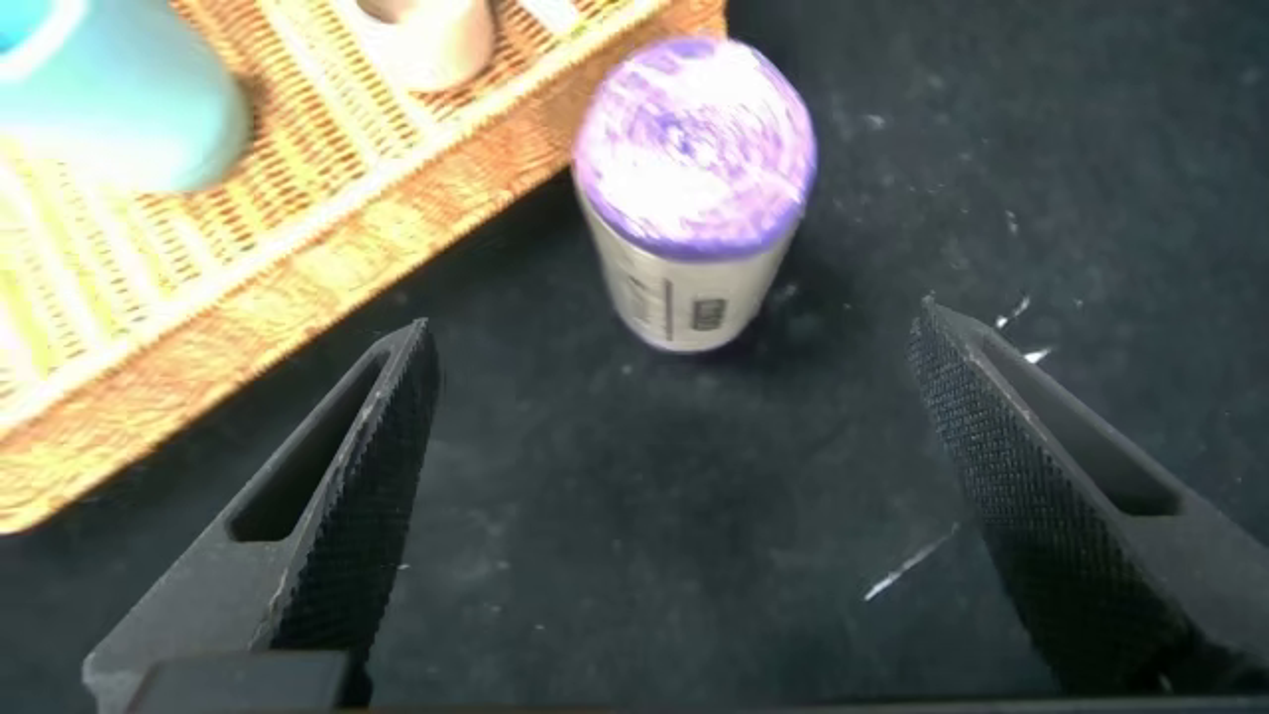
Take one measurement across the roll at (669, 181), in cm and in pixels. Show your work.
Actual size: about 6.3 cm
Endpoints: (578, 138), (790, 240)
Size in the image = sqrt((790 - 578)^2 + (240 - 138)^2) = 235 px
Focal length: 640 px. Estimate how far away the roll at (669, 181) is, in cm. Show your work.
Distance from the camera = focal length * actual size / size in the image = 640 * 6.3 / 235 = 17.2 cm
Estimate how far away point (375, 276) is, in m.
0.270
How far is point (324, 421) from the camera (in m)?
0.092
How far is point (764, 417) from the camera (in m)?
0.264
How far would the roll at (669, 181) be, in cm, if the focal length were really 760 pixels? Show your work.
Distance from the camera = focal length * actual size / size in the image = 760 * 6.3 / 235 = 20.4 cm
